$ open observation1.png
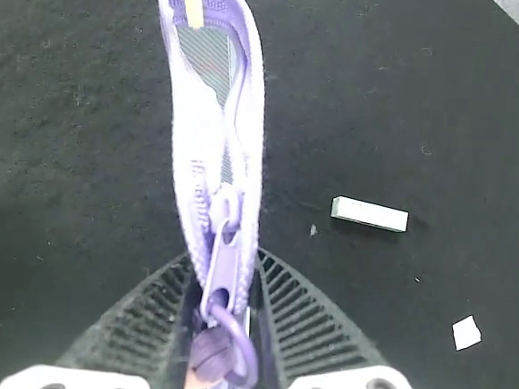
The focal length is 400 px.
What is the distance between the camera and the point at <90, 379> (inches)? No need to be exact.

3 in

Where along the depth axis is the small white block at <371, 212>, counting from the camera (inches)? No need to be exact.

13 in

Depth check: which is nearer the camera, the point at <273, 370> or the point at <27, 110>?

the point at <273, 370>

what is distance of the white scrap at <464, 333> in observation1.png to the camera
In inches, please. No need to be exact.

13 in

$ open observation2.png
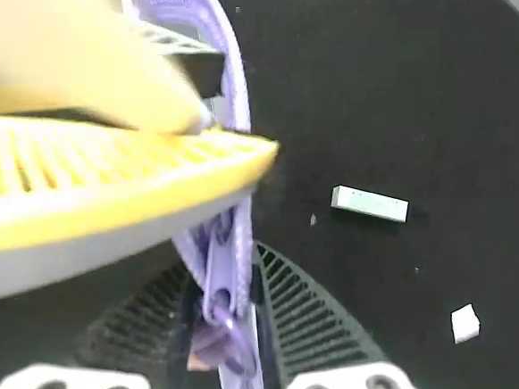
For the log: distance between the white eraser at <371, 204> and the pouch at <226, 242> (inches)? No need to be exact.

9 in

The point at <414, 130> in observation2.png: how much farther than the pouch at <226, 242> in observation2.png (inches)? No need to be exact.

10 in

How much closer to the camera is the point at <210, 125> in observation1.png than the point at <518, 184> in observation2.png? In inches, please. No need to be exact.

10 in

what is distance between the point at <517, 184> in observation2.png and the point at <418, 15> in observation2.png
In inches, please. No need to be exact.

7 in

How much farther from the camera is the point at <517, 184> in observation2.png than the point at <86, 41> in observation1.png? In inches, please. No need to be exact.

2 in

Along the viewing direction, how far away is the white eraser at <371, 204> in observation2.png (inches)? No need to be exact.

13 in

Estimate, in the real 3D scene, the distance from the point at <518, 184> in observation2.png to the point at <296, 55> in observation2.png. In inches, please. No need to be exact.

9 in

